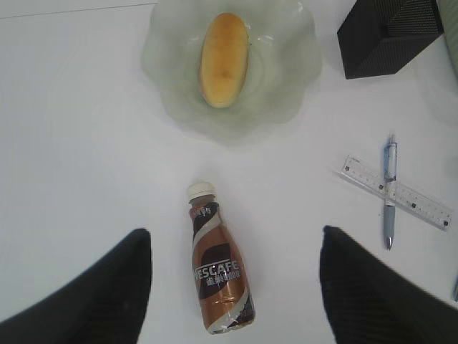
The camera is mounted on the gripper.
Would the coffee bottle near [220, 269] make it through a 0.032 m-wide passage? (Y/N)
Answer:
N
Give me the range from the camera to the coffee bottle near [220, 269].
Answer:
Looks like 38 cm.
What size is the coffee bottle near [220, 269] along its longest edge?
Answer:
It measures roughly 16 cm.
